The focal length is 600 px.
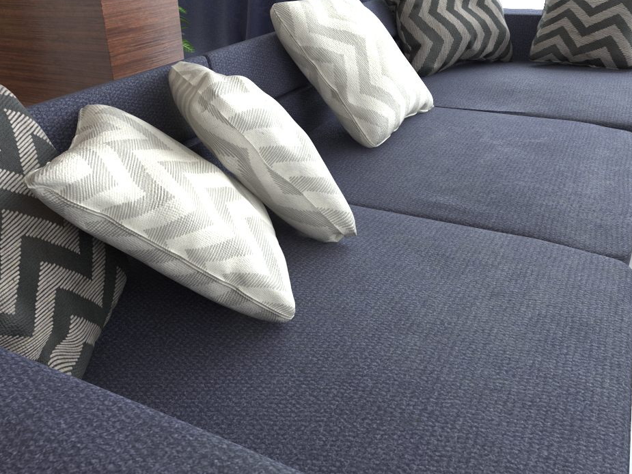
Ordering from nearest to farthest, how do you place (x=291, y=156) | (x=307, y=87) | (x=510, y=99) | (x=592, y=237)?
(x=291, y=156)
(x=592, y=237)
(x=307, y=87)
(x=510, y=99)

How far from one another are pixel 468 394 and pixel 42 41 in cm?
238

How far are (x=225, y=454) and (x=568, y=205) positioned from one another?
41.3 inches

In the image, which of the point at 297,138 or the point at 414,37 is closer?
the point at 297,138

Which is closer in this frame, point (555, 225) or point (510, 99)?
point (555, 225)

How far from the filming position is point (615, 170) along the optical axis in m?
1.49

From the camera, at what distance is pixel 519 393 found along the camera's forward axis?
793 millimetres

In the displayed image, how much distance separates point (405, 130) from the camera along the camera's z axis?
1719mm

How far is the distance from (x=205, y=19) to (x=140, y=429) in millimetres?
3857

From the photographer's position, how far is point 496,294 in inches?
39.3

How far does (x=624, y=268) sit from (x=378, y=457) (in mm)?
647

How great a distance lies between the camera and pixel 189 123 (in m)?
1.07

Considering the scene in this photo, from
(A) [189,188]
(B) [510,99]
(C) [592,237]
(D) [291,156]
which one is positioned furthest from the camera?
(B) [510,99]

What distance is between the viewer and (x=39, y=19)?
241 centimetres

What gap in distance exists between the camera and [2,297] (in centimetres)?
69

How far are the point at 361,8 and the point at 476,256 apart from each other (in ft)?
3.12

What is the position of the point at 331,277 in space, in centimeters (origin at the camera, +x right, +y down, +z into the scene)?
(3, 7, 103)

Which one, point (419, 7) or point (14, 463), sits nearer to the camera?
point (14, 463)

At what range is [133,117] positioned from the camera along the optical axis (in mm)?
1022

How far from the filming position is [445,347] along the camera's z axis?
0.87m

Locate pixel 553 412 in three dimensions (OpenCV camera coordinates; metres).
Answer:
(0.29, 0.21, 0.77)

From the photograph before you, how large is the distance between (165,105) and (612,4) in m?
1.91

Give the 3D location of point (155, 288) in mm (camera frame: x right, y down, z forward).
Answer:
(-273, 87, 1032)
